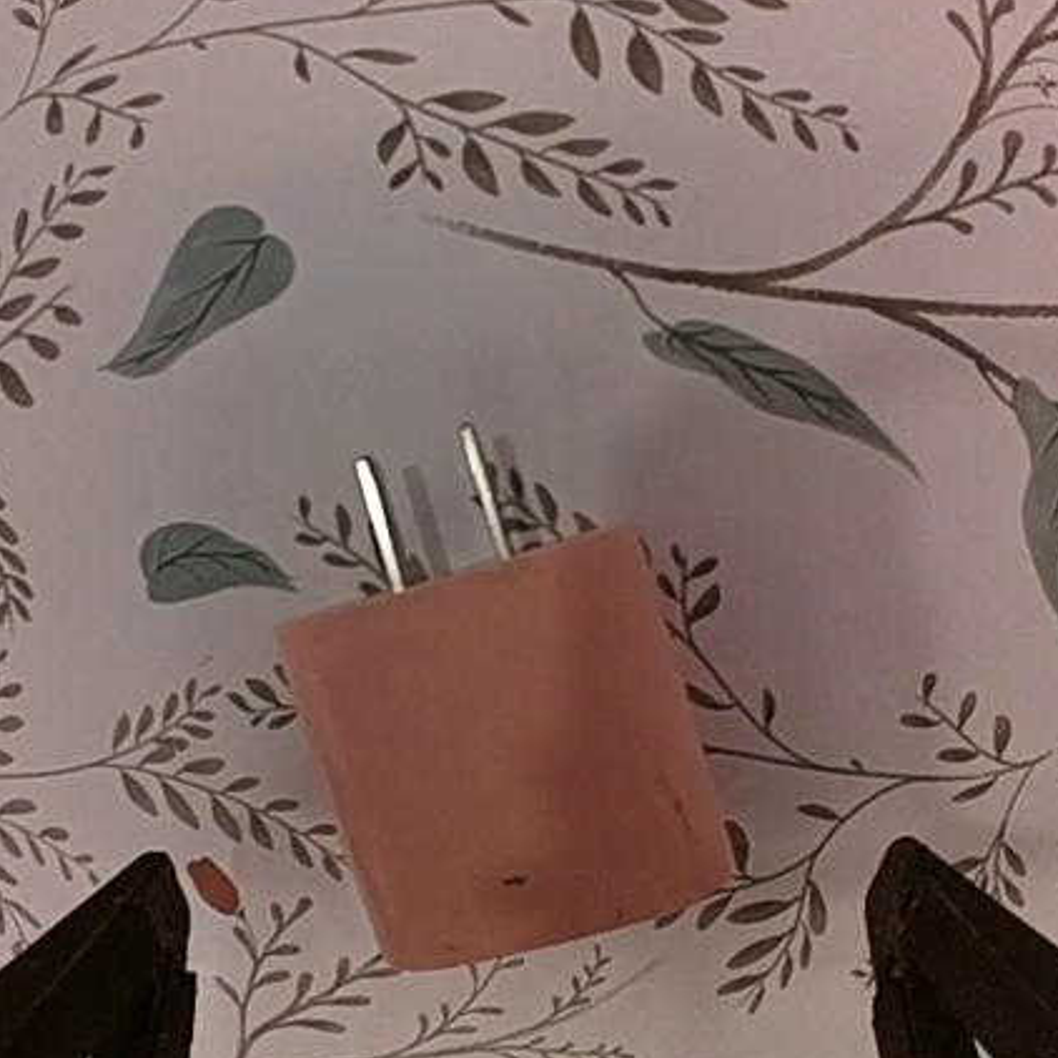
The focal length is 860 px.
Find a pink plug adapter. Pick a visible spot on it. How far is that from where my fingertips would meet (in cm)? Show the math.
Where the fingertips would meet: at (527, 904), depth ≈ 9.3 cm
Pink plug adapter: at (495, 708), depth ≈ 8.4 cm
Ahead = object depth - fingertip depth = 8.4 - 9.3 = -0.9 cm
Right of the fingertips ≈ -0.3 cm
Down from the fingertips ≈ -2.8 cm
Straight-line distance = sqrt(ahead^2 + right^2 + down^2) = sqrt((-0.9)^2 + (-0.3)^2 + (-2.8)^2) = 3.0 cm
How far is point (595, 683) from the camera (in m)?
0.084
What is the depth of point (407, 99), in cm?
11.6
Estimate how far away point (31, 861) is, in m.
0.112
